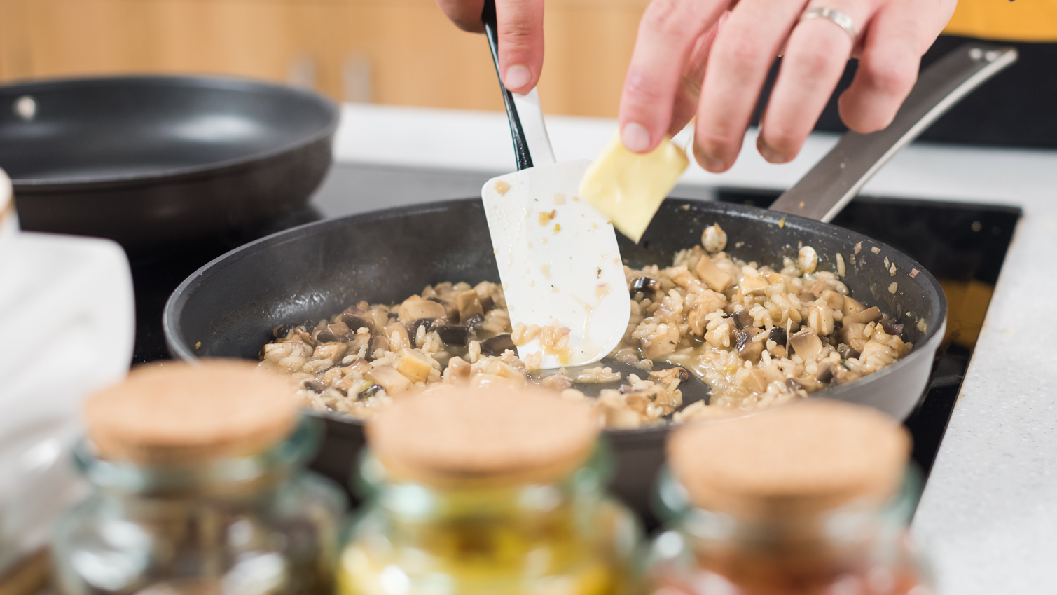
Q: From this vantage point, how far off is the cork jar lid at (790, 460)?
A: That's 20.4 in.
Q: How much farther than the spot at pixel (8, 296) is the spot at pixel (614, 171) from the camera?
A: I'd say 6.2 in.
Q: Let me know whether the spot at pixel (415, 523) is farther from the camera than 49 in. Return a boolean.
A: false
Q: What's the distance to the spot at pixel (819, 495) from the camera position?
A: Maybe 20.0 in.
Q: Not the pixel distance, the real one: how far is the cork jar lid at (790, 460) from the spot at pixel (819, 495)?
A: It's about 0.6 in.
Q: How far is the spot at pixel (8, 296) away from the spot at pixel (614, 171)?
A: Around 9.3 in.
